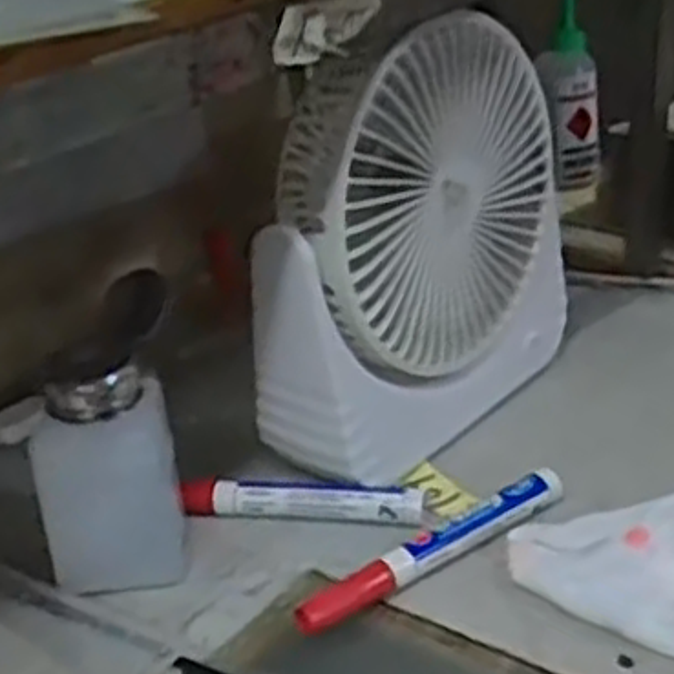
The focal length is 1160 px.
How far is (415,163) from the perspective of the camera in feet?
1.718

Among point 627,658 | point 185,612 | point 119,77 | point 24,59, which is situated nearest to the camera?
point 24,59

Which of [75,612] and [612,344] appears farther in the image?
[612,344]

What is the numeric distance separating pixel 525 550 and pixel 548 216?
0.642ft

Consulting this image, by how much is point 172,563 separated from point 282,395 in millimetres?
90

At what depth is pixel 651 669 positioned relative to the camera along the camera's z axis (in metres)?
0.434

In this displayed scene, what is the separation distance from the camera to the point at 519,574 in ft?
1.599

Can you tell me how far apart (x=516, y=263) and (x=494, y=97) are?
8.7 centimetres

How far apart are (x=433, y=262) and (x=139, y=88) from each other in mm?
224

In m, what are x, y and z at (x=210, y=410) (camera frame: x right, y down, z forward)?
(-0.073, 0.043, 0.678)

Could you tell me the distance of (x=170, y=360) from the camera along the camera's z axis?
27.39 inches

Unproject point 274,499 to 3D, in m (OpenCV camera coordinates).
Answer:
(-0.029, 0.075, 0.538)

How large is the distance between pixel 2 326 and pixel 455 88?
326 millimetres

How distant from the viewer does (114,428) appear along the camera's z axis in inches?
18.96

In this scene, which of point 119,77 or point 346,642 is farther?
point 346,642

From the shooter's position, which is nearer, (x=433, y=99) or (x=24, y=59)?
(x=24, y=59)

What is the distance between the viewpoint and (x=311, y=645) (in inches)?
18.29

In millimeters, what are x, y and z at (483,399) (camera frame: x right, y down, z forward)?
(77, 32, 605)

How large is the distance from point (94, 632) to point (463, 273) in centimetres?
24.1

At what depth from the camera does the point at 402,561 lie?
48.5 cm

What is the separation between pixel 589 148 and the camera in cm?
92.1

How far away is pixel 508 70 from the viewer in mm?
551

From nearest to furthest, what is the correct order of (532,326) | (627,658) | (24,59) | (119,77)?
(24,59) < (119,77) < (627,658) < (532,326)
